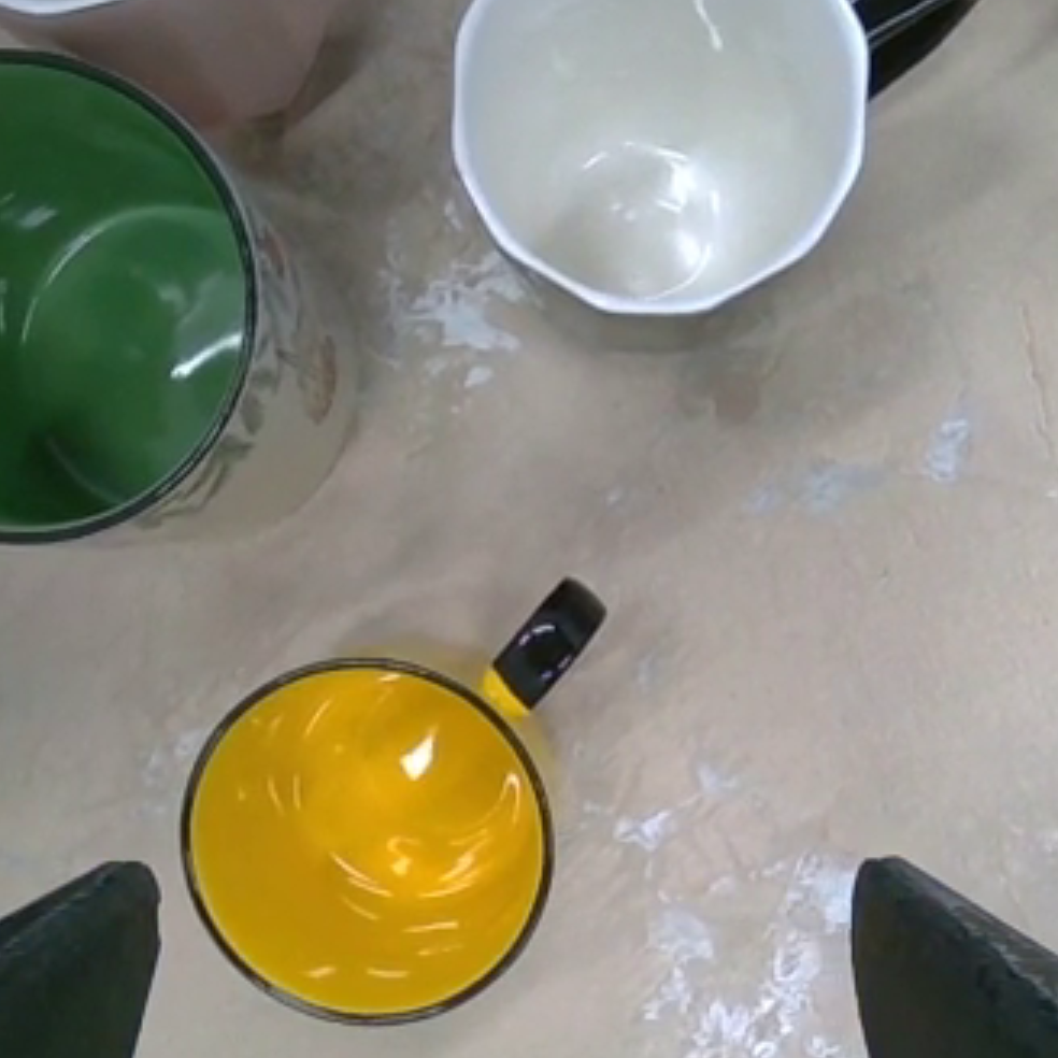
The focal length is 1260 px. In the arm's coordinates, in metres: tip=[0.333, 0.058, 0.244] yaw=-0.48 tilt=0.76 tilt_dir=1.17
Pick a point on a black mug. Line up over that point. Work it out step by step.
Black mug: pixel (659, 98)
Where the gripper would land: (589, 706)
Offset right in the image: about 0.019 m
Offset up in the image: about 0.165 m
Image right, in the arm's axes = (cos(yaw), sin(yaw)) = (cos(-0.48), sin(-0.48)) = (0.887, -0.462)
Image up, in the arm's axes = (-sin(yaw), cos(yaw)) = (0.462, 0.887)
Move = offset right * image right + offset up * image up = 0.019 * (0.887, -0.462) + 0.165 * (0.462, 0.887) = (0.093, 0.138) m
Target = tip + move = (0.333, 0.058) + (0.093, 0.138) = (0.426, 0.196) m
Length of the move = sqrt(0.093^2 + 0.138^2) = 0.166 m
Lined up to begin with (within 0.02 m)? 0.166 >= 0.02, so no
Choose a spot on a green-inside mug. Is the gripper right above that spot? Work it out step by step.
Green-inside mug: pixel (17, 291)
Where the gripper would land: (589, 706)
Offset right in the image: about -0.159 m
Offset up in the image: about 0.117 m
Image right, in the arm's axes = (cos(yaw), sin(yaw)) = (cos(-0.48), sin(-0.48)) = (0.887, -0.462)
Image up, in the arm's axes = (-sin(yaw), cos(yaw)) = (0.462, 0.887)
Move = offset right * image right + offset up * image up = -0.159 * (0.887, -0.462) + 0.117 * (0.462, 0.887) = (-0.087, 0.177) m
Target = tip + move = (0.333, 0.058) + (-0.087, 0.177) = (0.246, 0.235) m
Length of the move = sqrt((-0.087)^2 + 0.177^2) = 0.197 m
Lined up (within 0.02 m)? 0.197 >= 0.02, so no
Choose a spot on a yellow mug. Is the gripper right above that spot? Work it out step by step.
Yellow mug: pixel (369, 840)
Where the gripper would land: (589, 706)
Offset right in the image: about -0.066 m
Offset up in the image: about -0.041 m
Image right, in the arm's axes = (cos(yaw), sin(yaw)) = (cos(-0.48), sin(-0.48)) = (0.887, -0.462)
Image up, in the arm's axes = (-sin(yaw), cos(yaw)) = (0.462, 0.887)
Move = offset right * image right + offset up * image up = -0.066 * (0.887, -0.462) + (-0.041) * (0.462, 0.887) = (-0.077, -0.006) m
Target = tip + move = (0.333, 0.058) + (-0.077, -0.006) = (0.256, 0.052) m
Length of the move = sqrt((-0.077)^2 + (-0.006)^2) = 0.077 m
Lined up (within 0.02 m)? 0.077 >= 0.02, so no
